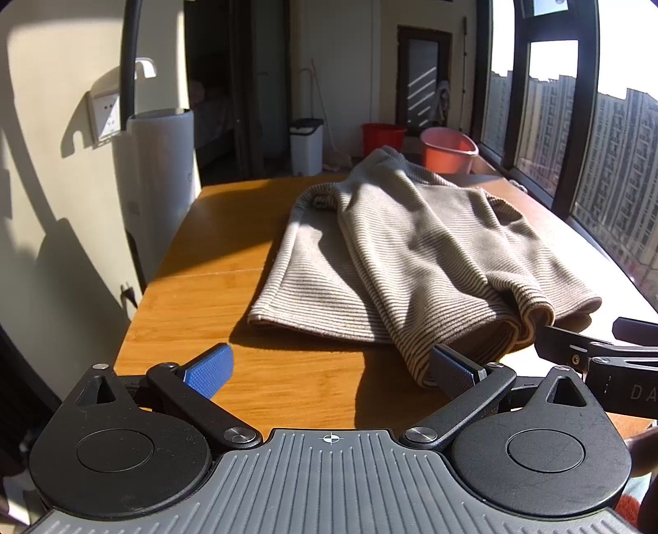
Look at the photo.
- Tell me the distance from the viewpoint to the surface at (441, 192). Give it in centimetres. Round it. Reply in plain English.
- In camera coordinates, the surface at (441, 192) has a depth of 35 centimetres.
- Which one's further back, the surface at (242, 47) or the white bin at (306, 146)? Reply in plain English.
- As for the surface at (242, 47) and the white bin at (306, 146), the farther away is the white bin at (306, 146).
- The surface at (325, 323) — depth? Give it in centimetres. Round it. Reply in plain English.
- The z-distance from the camera to the surface at (325, 323) is 22 centimetres.
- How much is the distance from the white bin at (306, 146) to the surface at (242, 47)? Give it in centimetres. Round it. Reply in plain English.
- The white bin at (306, 146) and the surface at (242, 47) are 82 centimetres apart.
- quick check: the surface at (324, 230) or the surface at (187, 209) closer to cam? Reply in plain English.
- Comparing the surface at (324, 230) and the surface at (187, 209), the smaller distance from the camera belongs to the surface at (324, 230).
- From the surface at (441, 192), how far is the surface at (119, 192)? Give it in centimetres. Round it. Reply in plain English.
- The Euclidean distance from the surface at (441, 192) to the surface at (119, 192) measures 54 centimetres.
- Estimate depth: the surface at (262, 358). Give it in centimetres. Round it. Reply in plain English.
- The surface at (262, 358) is at a depth of 20 centimetres.
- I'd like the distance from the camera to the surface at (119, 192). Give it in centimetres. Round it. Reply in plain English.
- The surface at (119, 192) lies at roughly 46 centimetres from the camera.
